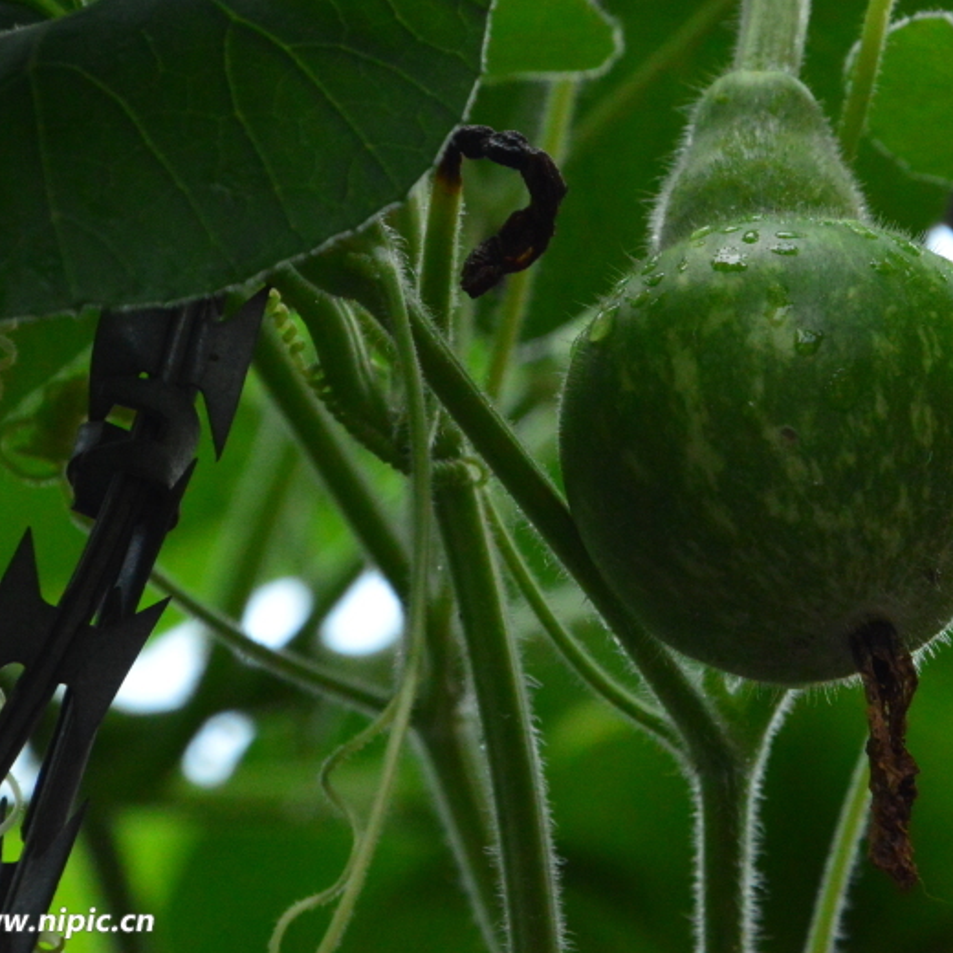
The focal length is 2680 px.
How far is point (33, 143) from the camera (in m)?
0.44
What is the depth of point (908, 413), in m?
0.43
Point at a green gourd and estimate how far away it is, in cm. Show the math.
Pixel: (792, 409)
Endpoints: (741, 72), (827, 679)
Apparent span = √((827 - 741)² + (679 - 72)²) = 613 px
Actual span ≈ 10.0 cm
Distance = focal length · actual span / apparent span = 2680 · 10.0 / 613 = 43.7 cm
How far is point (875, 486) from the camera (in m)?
0.43
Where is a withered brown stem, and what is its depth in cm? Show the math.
Pixel: (887, 746)
Endpoints: (880, 620), (902, 889)
Apparent span = √((902 - 880)² + (889 - 620)²) = 270 px
Actual span ≈ 4.4 cm
Distance = focal length · actual span / apparent span = 2680 · 4.4 / 270 = 43.7 cm
